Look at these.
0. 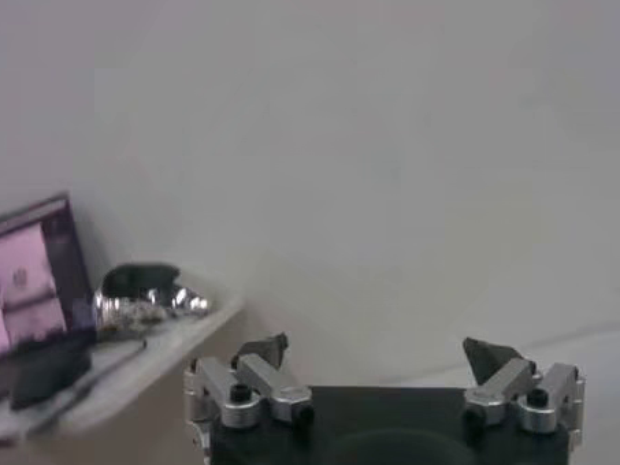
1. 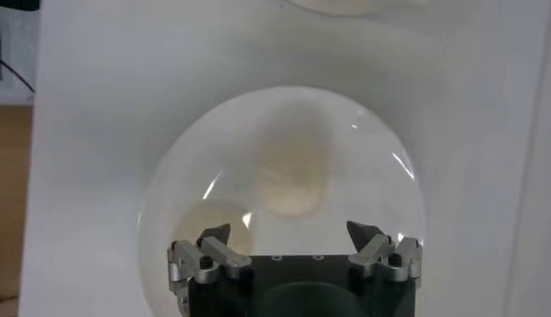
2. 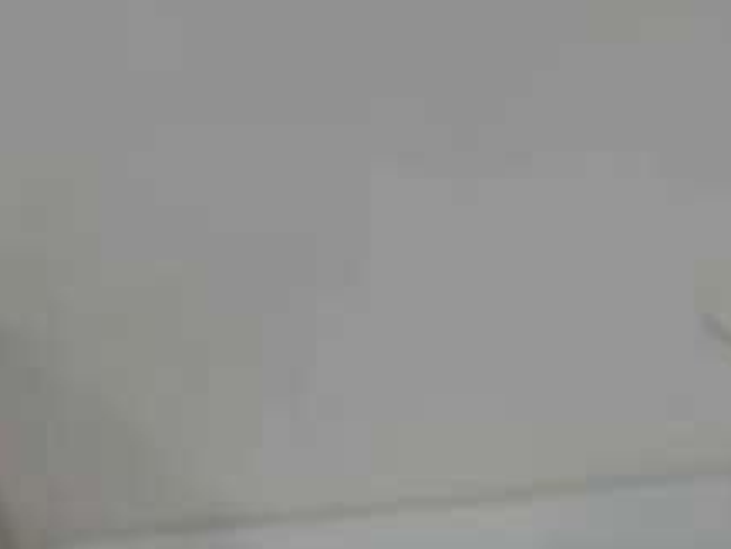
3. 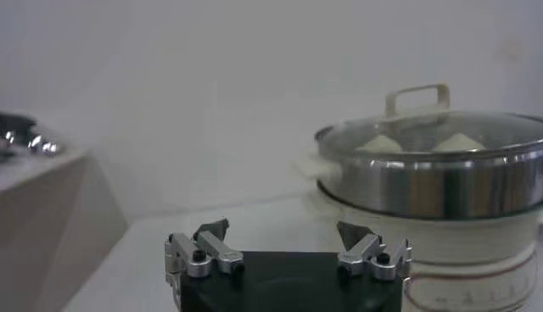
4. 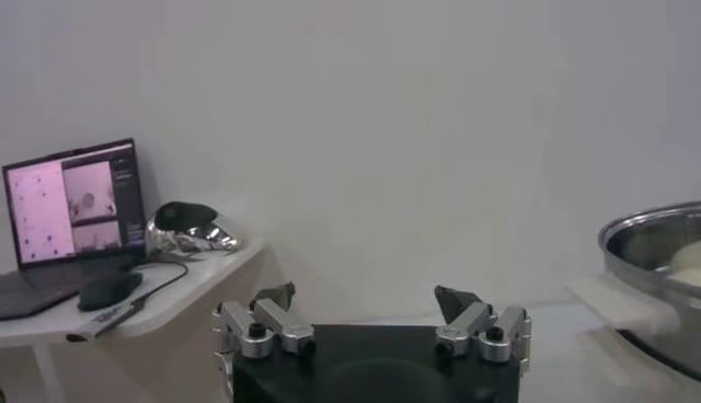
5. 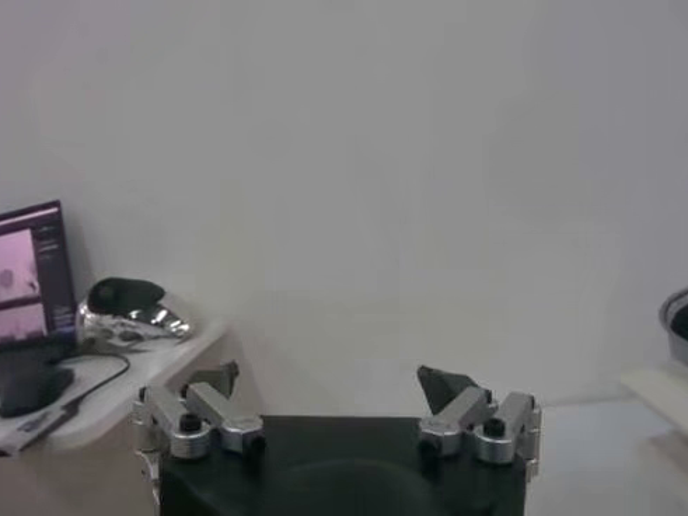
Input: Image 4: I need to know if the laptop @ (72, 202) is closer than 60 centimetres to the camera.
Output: no
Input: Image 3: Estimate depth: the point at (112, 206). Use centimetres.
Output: 74.1 centimetres
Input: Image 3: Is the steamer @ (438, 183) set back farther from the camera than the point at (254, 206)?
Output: no
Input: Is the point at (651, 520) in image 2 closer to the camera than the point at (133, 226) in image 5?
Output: yes
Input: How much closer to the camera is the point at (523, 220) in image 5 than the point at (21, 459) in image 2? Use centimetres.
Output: 10.5 centimetres
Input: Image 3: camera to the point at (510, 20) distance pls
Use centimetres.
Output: 68.8 centimetres
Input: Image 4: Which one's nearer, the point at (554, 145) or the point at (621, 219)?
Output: the point at (621, 219)
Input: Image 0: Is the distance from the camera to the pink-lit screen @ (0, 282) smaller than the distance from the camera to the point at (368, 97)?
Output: no
